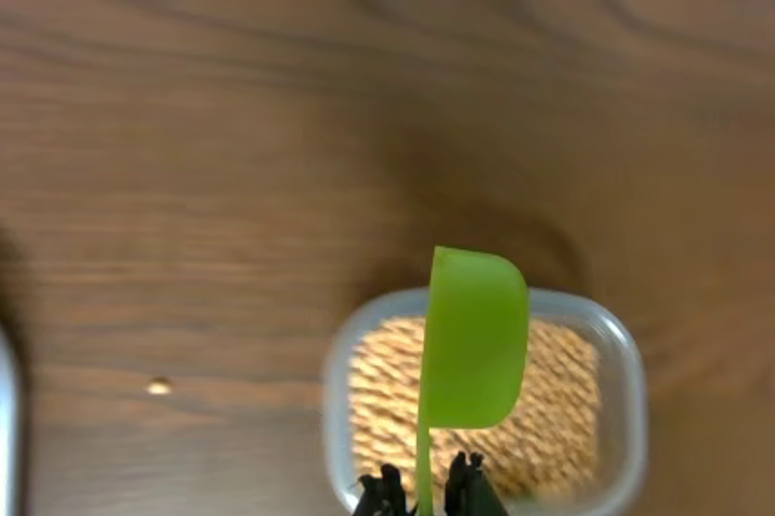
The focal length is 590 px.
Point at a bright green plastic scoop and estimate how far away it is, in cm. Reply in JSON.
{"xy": [477, 314], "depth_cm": 12.3}
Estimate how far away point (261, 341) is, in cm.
33.5
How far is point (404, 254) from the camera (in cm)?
36.0
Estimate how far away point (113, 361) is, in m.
0.316
